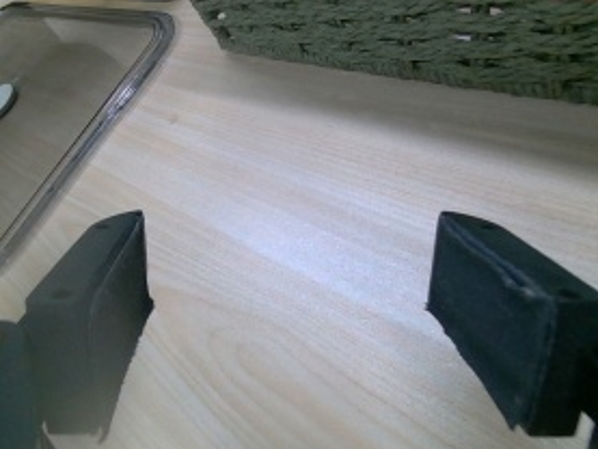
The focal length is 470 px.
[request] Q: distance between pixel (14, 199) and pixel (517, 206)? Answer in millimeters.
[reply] Around 269 mm, point to point.
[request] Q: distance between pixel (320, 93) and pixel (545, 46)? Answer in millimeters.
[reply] Around 89 mm, point to point.
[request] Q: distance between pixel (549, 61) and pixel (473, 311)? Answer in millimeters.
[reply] Around 101 mm, point to point.
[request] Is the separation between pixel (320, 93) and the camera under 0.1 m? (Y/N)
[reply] N
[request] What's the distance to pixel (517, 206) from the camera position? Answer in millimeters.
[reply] About 153 mm.
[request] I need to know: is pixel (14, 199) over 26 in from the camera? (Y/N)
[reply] N
